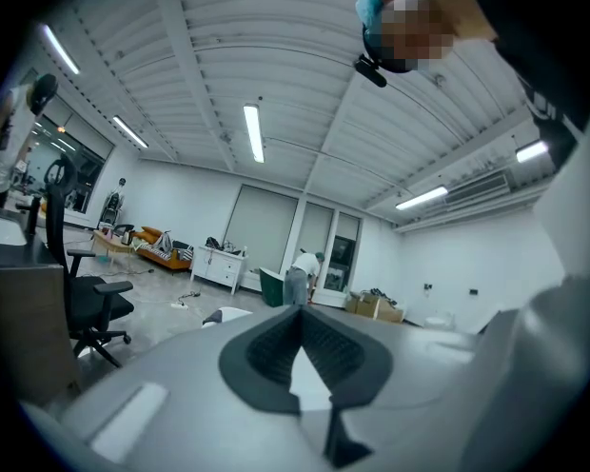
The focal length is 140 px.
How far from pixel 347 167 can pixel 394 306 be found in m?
2.787

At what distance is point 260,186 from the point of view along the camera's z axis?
3.421m

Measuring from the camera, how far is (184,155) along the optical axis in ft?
9.469

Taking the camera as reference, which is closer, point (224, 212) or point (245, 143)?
point (245, 143)

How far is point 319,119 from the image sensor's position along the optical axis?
61.43 inches

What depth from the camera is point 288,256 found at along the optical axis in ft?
10.766

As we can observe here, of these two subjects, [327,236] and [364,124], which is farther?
[327,236]

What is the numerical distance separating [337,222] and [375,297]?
1975 millimetres

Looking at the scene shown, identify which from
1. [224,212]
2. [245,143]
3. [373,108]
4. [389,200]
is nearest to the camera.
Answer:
[373,108]

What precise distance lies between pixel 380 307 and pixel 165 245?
4.338m

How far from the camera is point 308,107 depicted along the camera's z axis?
4.598 feet

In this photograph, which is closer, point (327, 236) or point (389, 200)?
point (389, 200)

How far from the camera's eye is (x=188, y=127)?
191.8 cm

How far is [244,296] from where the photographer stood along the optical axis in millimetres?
2617

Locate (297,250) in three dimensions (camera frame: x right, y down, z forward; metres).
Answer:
(0.057, 0.355, 3.403)

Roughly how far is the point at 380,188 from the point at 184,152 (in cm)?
474.9

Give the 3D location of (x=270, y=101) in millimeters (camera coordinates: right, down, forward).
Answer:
(-312, -1716, 1395)

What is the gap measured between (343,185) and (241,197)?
244.0 cm

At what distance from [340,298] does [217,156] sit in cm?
449.8

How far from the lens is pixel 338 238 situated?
3599 mm

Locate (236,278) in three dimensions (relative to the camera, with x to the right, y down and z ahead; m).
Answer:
(-1.123, 0.818, 2.580)

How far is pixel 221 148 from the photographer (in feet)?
7.499

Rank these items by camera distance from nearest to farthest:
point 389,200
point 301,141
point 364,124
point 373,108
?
point 373,108 < point 364,124 < point 301,141 < point 389,200
